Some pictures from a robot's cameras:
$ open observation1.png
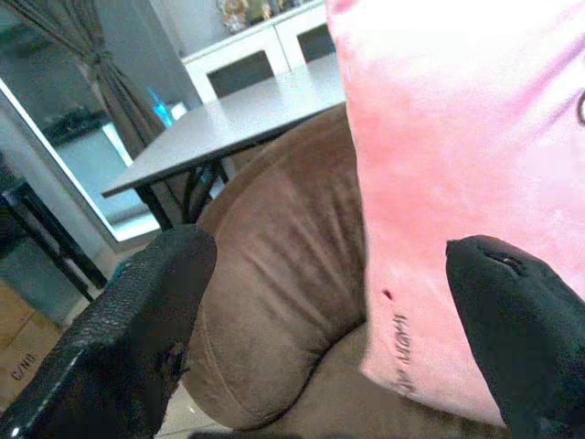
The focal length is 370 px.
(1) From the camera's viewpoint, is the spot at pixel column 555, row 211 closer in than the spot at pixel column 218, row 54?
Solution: yes
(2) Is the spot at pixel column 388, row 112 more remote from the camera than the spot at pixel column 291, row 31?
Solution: no
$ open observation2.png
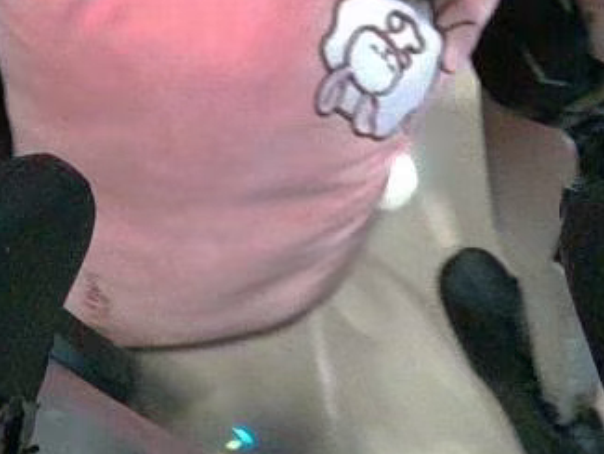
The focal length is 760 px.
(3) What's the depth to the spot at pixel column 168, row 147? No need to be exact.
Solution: 364 millimetres
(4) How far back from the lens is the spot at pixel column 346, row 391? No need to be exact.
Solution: 670 millimetres
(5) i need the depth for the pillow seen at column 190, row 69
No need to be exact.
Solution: 329 millimetres
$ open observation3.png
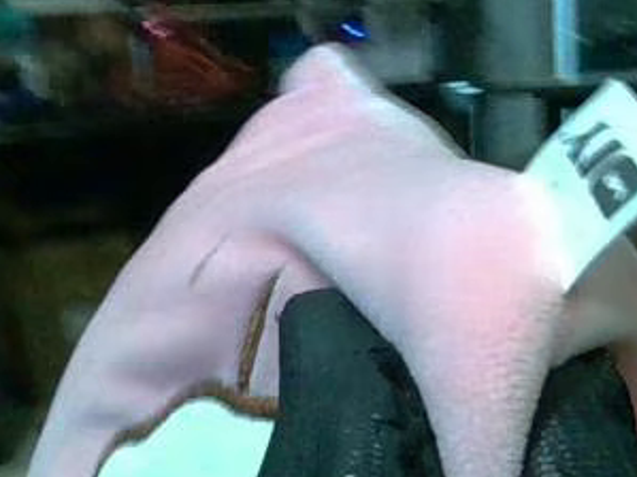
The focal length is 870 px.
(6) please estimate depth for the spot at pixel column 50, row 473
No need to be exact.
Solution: 170 millimetres
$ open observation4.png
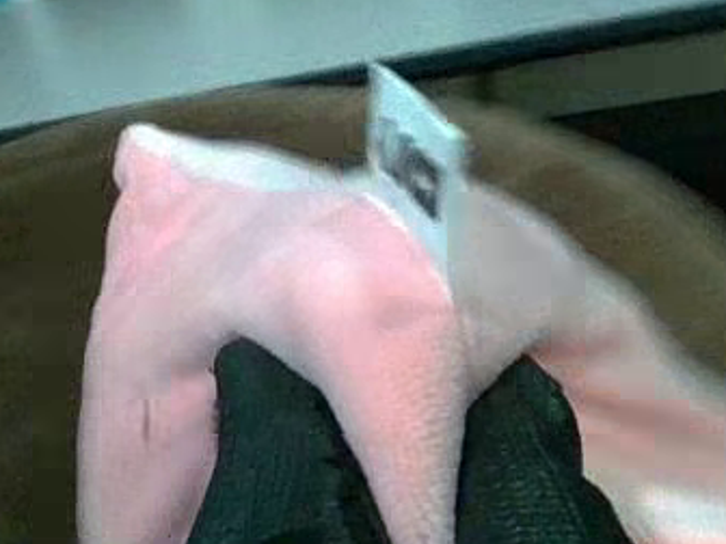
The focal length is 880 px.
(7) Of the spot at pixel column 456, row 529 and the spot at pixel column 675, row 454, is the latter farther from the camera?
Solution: yes
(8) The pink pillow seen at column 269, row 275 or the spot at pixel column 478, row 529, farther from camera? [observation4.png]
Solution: the pink pillow seen at column 269, row 275
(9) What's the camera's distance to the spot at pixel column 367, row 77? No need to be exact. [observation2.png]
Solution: 376 millimetres
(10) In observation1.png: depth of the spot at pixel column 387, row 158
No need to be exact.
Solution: 283 millimetres
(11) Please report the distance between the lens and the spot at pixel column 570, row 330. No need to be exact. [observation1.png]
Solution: 62 millimetres
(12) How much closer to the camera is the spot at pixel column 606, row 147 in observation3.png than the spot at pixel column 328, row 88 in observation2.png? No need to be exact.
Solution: 286 millimetres
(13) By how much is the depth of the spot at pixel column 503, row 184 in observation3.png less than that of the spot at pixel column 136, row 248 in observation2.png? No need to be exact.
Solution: 353 millimetres
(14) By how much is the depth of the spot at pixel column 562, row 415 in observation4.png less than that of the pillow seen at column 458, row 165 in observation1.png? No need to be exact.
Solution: 178 millimetres
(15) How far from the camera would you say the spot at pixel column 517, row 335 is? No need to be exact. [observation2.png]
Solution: 667 millimetres
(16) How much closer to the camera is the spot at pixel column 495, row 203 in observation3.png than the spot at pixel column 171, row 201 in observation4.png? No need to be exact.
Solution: 73 millimetres
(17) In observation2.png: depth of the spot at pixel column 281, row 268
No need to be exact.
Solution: 481 millimetres
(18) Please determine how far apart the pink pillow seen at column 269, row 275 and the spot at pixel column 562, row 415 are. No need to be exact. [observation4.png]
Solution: 31 millimetres
